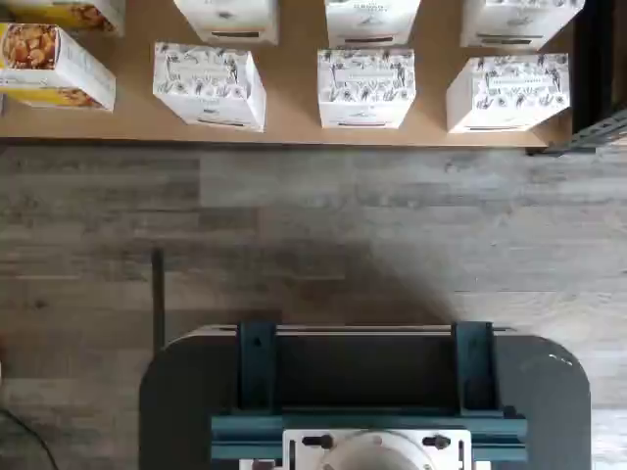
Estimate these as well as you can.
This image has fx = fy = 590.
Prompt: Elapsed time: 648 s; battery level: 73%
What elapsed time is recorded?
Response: The recorded elapsed time is 648 s.

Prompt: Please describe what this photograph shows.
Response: The photograph shows a downward view of a wood-grain floor, with several small cartons standing on a brown shelf surface at the top and a dark platform bearing teal rails and a pale metal plate at the bottom.

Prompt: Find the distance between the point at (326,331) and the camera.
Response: 0.690 metres or so.

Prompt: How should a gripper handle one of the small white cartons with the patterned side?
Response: It should grasp the carton gently by two opposite sides, using light force so that the packaging is not crushed.

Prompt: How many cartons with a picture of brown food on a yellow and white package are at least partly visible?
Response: Two such cartons are at least partly visible.

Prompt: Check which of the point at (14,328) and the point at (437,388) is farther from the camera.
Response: The point at (14,328) sits farther back.

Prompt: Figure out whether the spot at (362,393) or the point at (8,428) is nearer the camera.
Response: The spot at (362,393), it seems.

